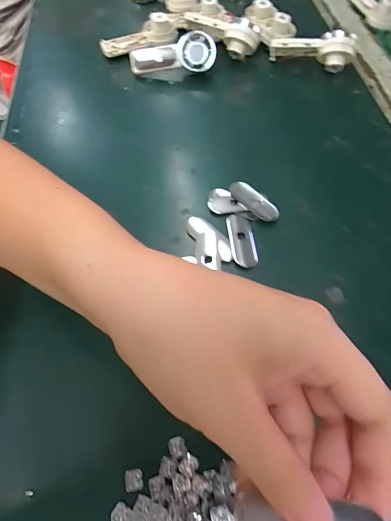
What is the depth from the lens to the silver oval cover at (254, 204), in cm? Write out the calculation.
Edge pixels: (232, 183), (276, 220)
True size parallel to the image plane ≈ 5.1 cm
Size in the image = sqrt((276 - 232)^2 + (220 - 183)^2) = 57 px
Focal length ≈ 350 px
Depth = focal length * true size / size in the image = 350 * 5.1 / 57 = 31.3 cm
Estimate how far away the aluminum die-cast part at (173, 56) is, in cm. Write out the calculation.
Edge pixels: (129, 55), (217, 51)
True size parallel to the image plane ≈ 10.1 cm
Size in the image = sqrt((217 - 129)^2 + (55 - 51)^2) = 88 px
Depth = focal length * true size / size in the image = 350 * 10.1 / 88 = 40.2 cm
